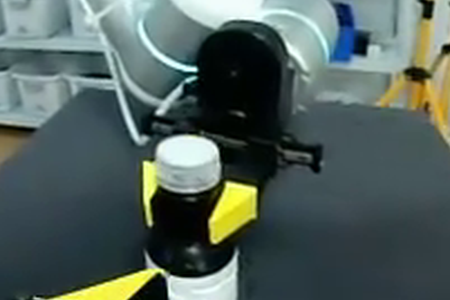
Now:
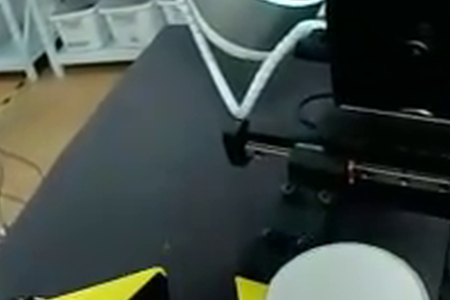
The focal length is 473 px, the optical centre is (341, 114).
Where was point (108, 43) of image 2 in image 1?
[16, 107]
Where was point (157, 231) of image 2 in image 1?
[74, 217]
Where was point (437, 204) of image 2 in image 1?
[240, 155]
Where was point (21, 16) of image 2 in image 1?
out of view
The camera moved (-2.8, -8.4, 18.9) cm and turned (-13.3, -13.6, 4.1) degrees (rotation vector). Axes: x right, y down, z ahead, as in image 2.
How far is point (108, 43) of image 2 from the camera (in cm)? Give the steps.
Same point in image 1: (16, 107)
Lens distortion: too large to triangulate
Depth ≈ 213.2 cm
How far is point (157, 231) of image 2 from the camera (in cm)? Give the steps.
Same point in image 1: (74, 217)
Lens distortion: too large to triangulate
Depth ≈ 37.9 cm
